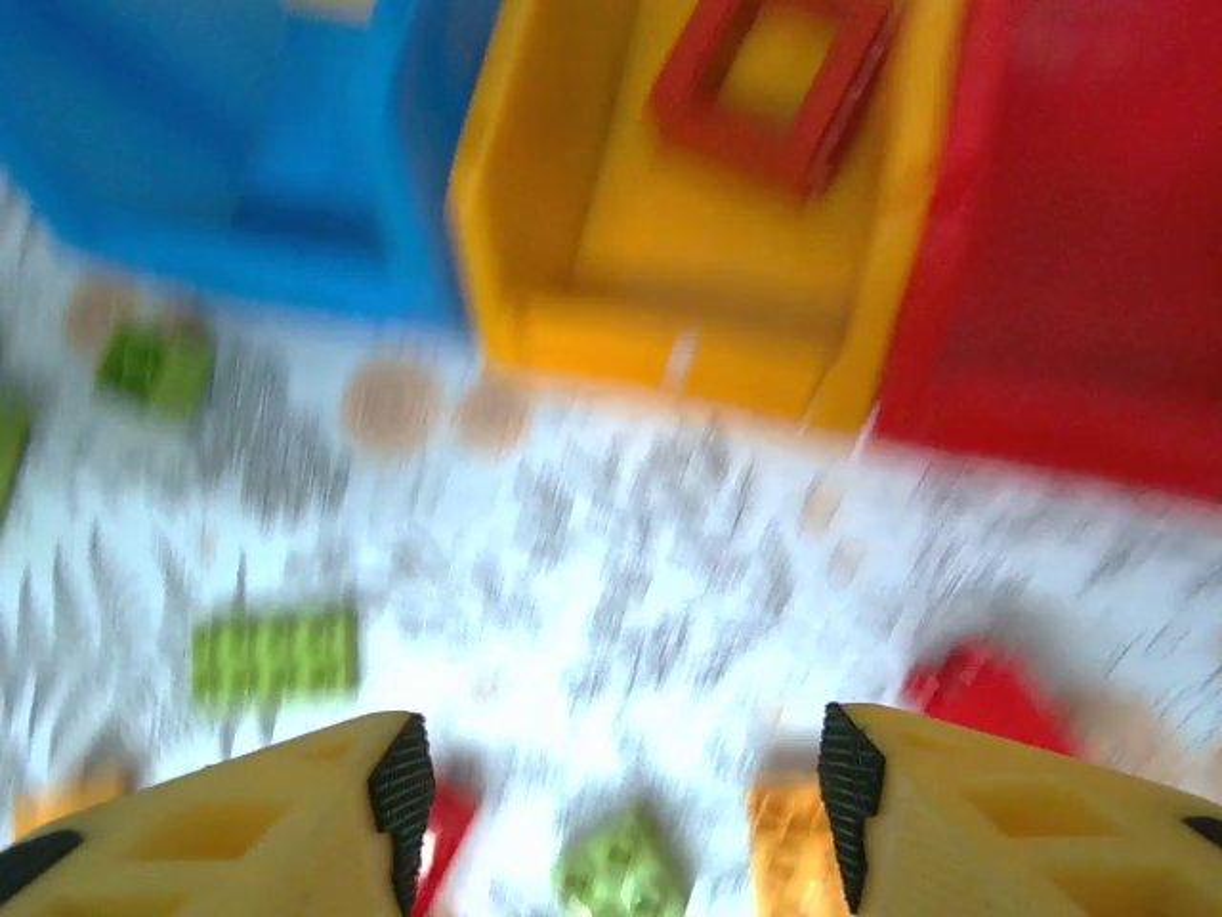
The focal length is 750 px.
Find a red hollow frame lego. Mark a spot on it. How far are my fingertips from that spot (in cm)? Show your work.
Where the fingertips would meet: pixel (626, 742), depth ≈ 9.3 cm
Red hollow frame lego: pixel (795, 153), depth ≈ 22.9 cm
Forward = object depth - fingertip depth = 22.9 - 9.3 = 13.6 cm
Right of the fingertips ≈ 5.4 cm
Down from the fingertips ≈ -12.9 cm
Straight-line distance = sqrt(forward^2 + right^2 + down^2) = sqrt(13.6^2 + 5.4^2 + (-12.9)^2) = 19.5 cm
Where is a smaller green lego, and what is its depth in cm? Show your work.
Location: (159, 367)
Opposite edges: (144, 403), (168, 330)
Apparent size = sqrt((168 - 144)^2 + (403 - 330)^2) = 77 px
Real size ≈ 2.9 cm
Distance = focal length * real size / apparent size = 750 * 2.9 / 77 = 28.2 cm
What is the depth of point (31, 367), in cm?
32.2
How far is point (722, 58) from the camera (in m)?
0.251
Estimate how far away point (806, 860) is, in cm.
21.1
